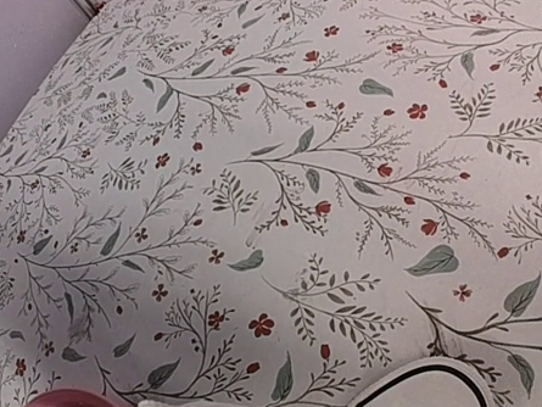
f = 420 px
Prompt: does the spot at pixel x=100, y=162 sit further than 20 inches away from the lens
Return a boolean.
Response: false

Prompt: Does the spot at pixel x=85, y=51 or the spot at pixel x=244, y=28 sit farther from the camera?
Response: spot at pixel x=85, y=51

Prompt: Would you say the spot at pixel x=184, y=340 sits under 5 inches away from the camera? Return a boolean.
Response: false

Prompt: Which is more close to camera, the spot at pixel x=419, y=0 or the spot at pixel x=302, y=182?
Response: spot at pixel x=302, y=182

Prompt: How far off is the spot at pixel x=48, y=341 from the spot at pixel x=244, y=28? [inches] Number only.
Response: 15.5

